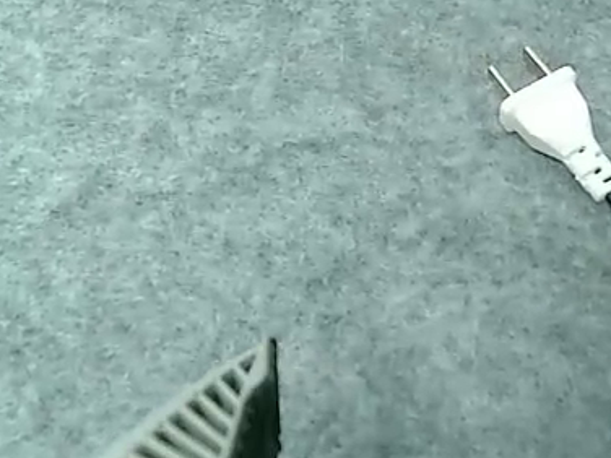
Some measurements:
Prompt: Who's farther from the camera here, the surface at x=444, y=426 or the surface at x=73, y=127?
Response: the surface at x=73, y=127

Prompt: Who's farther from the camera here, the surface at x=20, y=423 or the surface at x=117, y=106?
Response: the surface at x=117, y=106

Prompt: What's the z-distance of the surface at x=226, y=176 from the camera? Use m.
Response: 0.182 m

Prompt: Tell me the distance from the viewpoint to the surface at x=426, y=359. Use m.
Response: 0.165 m

